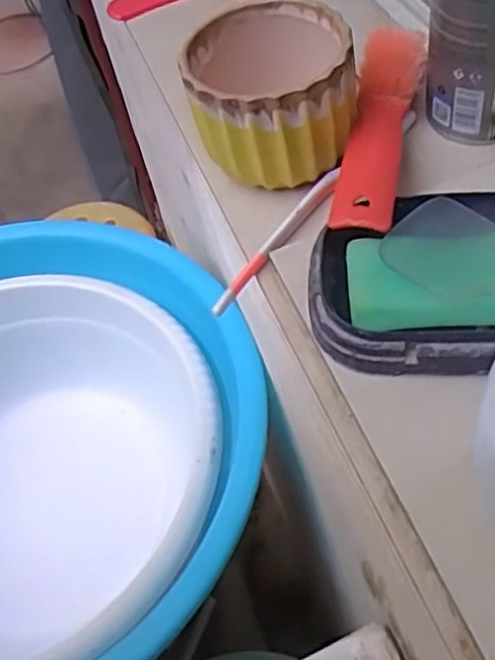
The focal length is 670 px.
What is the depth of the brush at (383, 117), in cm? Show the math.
Edge pixels: (399, 27), (356, 229)
Physical size parallel to the image plane ≈ 12.1 cm
Apparent size = √((399 - 356)² + (229 - 27)²) = 207 px
Distance from the camera = focal length · physical size / apparent size = 670 · 12.1 / 207 = 39.2 cm
